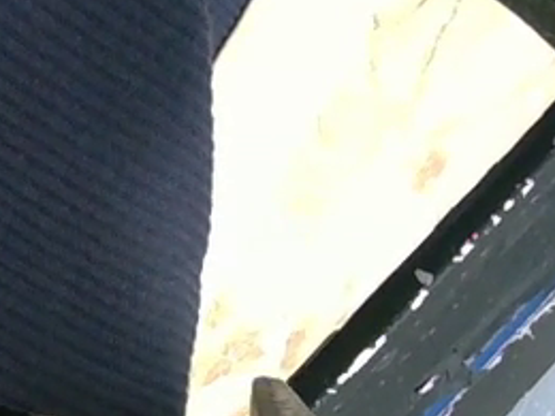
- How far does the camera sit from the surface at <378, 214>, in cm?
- Roughly 23.4 cm.
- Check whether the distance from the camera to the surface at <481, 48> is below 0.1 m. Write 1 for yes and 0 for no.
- 0
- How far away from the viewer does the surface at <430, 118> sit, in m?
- The surface at <430, 118> sits about 0.228 m away.
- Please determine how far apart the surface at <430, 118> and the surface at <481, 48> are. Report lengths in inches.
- That's roughly 0.8 in.
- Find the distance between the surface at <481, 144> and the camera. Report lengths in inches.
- The camera is 9.9 in from the surface at <481, 144>.
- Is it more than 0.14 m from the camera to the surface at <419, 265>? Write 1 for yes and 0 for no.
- 1
